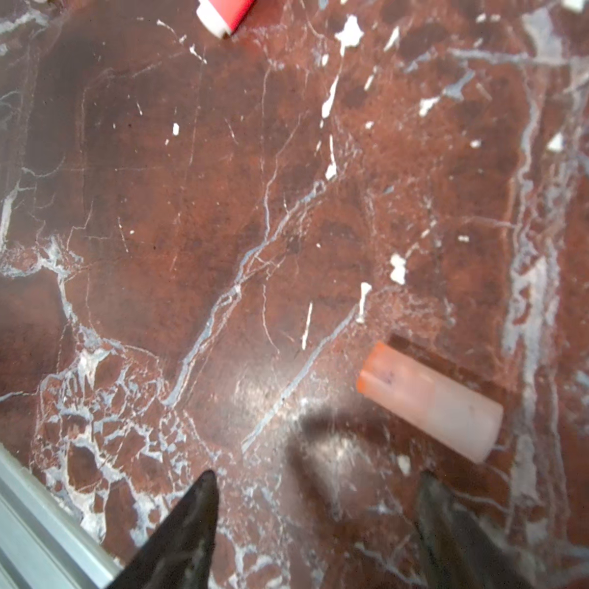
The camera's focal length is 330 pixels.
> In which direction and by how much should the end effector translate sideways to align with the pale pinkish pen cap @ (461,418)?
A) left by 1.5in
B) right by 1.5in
B
